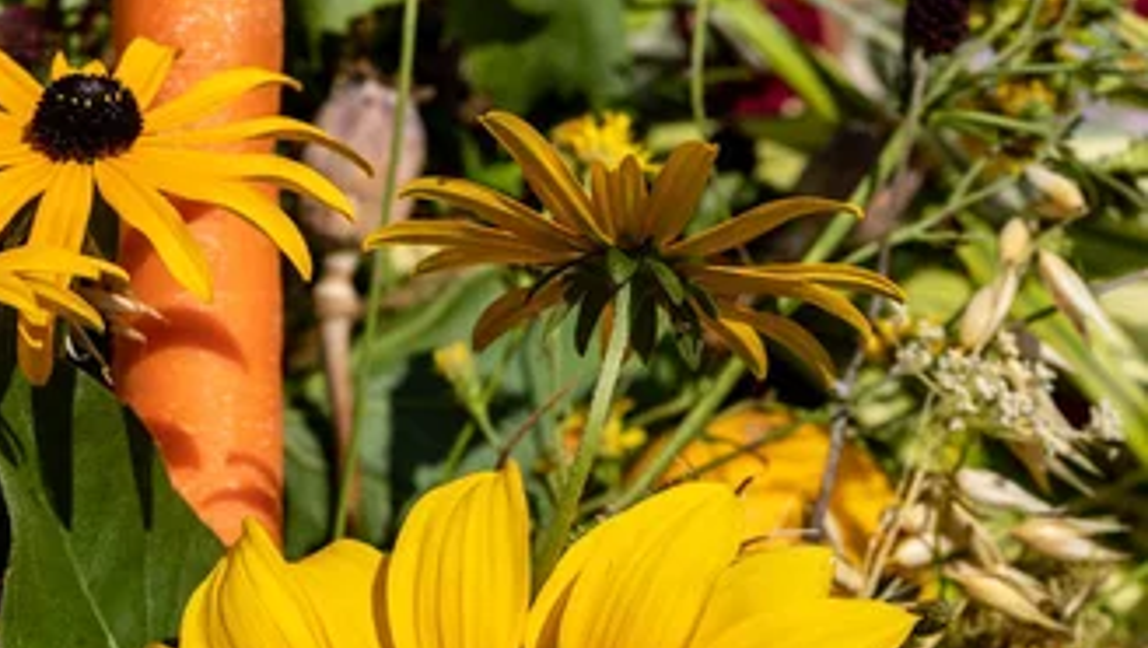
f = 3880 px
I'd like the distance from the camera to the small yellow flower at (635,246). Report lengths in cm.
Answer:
64.4 cm.
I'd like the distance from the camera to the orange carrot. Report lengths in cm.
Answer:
75.0 cm.
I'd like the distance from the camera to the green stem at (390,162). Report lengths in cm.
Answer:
76.0 cm.
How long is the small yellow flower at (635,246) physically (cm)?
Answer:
8.2 cm.
